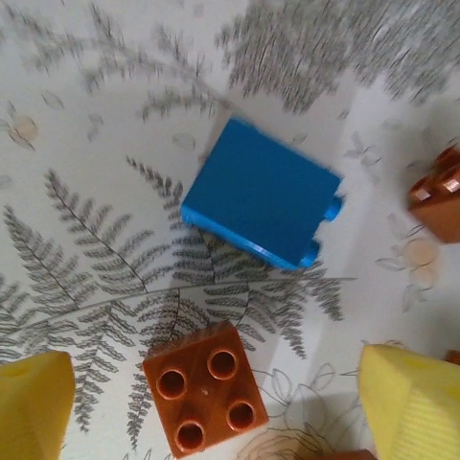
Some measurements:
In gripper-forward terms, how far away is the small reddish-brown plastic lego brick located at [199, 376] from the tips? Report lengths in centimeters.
1.3 centimeters.

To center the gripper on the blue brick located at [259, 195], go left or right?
Right.

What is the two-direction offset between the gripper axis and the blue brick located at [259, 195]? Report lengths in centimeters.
1.3 centimeters right, 3.3 centimeters up.

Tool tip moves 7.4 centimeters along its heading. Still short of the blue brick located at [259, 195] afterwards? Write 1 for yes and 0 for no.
0

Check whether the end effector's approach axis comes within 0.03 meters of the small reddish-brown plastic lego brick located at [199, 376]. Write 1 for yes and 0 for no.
1

